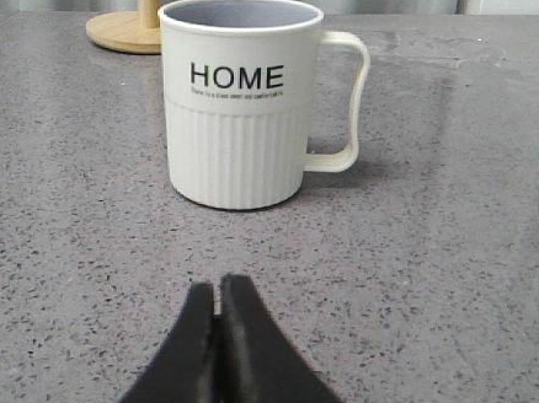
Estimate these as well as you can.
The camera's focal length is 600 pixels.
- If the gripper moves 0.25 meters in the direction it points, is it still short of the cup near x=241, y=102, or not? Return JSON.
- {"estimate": false}
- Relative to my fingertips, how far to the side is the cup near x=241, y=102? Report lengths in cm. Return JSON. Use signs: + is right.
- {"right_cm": 1.1}
